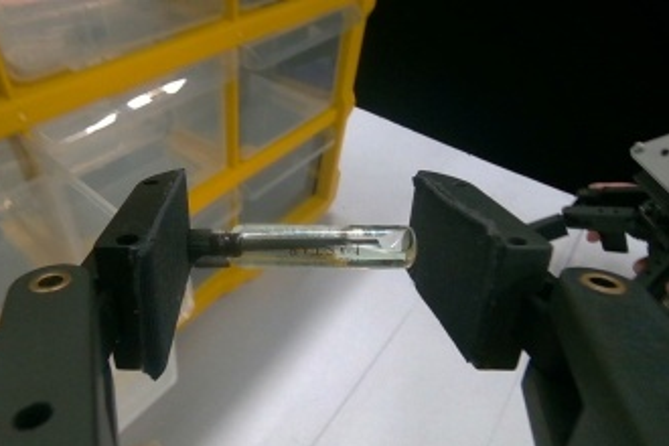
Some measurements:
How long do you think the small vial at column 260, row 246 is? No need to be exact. 5 cm
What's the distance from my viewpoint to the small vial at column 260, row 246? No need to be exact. 9 cm
